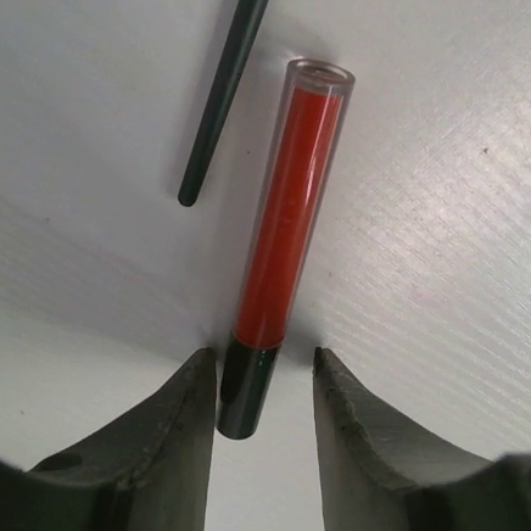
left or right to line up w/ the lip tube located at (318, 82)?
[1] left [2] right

2

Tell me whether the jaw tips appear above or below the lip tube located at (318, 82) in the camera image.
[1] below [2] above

1

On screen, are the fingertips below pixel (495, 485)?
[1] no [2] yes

1

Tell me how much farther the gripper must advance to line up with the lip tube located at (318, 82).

0.4 inches

